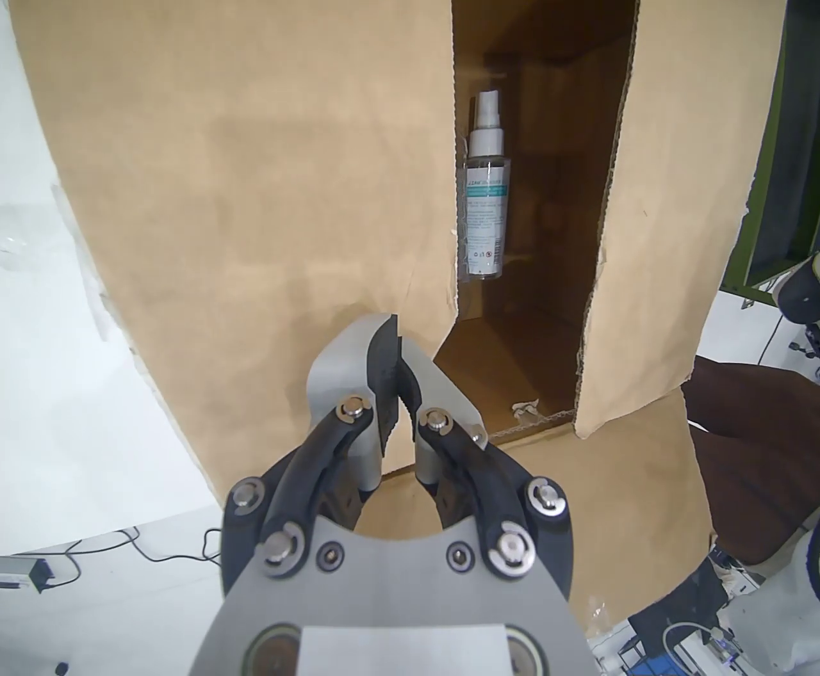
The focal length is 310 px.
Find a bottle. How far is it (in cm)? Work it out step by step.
Pixel: (488, 168)
Edges: (484, 278), (490, 91)
Span in the image = sqrt((490 - 484)^2 + (278 - 91)^2) = 187 px
Physical span: about 14.1 cm
Distance = focal length * physical span / span in the image = 310 * 14.1 / 187 = 23.4 cm
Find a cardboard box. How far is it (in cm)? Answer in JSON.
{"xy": [257, 165], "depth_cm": 9.4}
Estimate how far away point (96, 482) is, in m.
0.29
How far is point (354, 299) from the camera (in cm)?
12.2
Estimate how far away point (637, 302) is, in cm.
15.2
